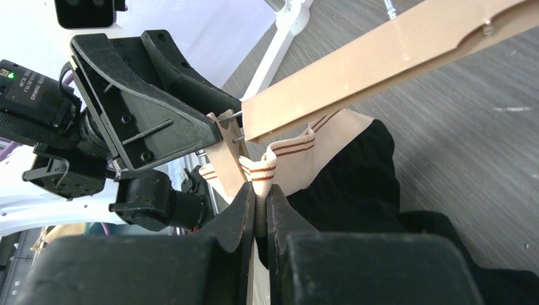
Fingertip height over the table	18.8 cm.
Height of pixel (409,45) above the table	19.0 cm.
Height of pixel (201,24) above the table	9.2 cm.
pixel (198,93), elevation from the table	20.7 cm.
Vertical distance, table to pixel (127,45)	25.2 cm.
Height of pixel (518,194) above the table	0.0 cm.
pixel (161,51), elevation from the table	23.2 cm.
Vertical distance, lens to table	28.9 cm.
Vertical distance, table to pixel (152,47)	23.7 cm.
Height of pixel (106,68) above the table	26.2 cm.
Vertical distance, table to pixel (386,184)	2.2 cm.
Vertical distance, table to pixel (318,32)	0.0 cm.
